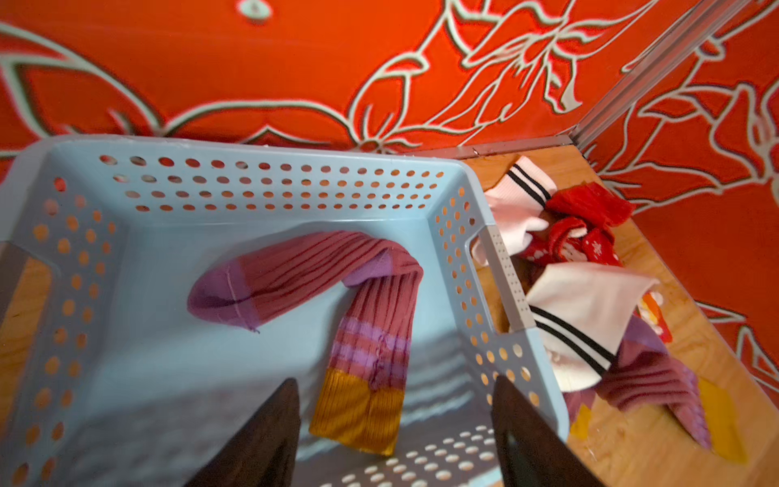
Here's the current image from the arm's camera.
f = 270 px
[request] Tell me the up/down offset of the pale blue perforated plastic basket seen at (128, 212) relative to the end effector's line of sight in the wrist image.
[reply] up by 0.9 centimeters
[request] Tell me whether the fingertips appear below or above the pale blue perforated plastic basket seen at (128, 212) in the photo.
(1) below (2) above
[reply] 1
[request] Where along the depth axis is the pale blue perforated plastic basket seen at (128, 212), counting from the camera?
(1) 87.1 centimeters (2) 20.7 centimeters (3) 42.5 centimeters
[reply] 2
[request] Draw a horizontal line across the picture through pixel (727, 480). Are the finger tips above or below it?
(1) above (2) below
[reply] 1
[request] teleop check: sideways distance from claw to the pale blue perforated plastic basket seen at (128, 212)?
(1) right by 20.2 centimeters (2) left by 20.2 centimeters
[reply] 2
